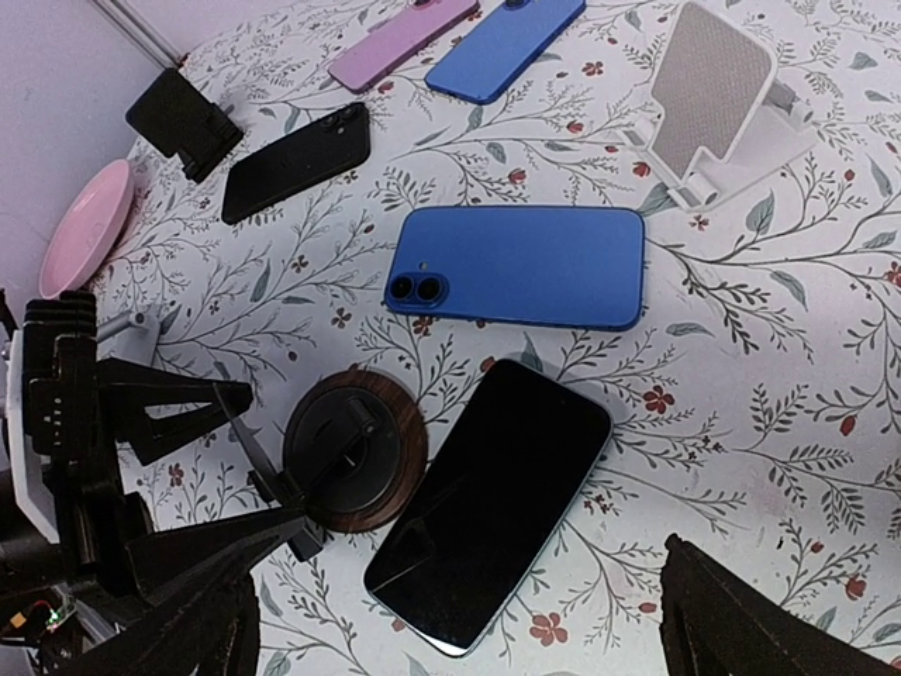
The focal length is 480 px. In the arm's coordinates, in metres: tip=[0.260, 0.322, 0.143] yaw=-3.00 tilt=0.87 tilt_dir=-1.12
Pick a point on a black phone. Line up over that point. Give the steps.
Black phone: at (521, 451)
Where the gripper would land: (557, 541)
Offset right in the image ≈ -0.013 m
Offset up in the image ≈ 0.044 m
Image right, in the arm's axes = (cos(yaw), sin(yaw)) = (cos(-3.00), sin(-3.00)) = (-0.990, -0.141)
Image up, in the arm's axes = (-sin(yaw), cos(yaw)) = (0.141, -0.990)
Move = offset right × image right + offset up × image up = -0.013 × (-0.990, -0.141) + 0.044 × (0.141, -0.990) = (0.019, -0.042) m
New position = tip + move = (0.260, 0.322) + (0.019, -0.042) = (0.279, 0.280) m
Length of the move = √(0.019² + (-0.042)²) = 0.046 m
Lined up before moving (within 0.02 m)? 0.046 ≥ 0.02, so no
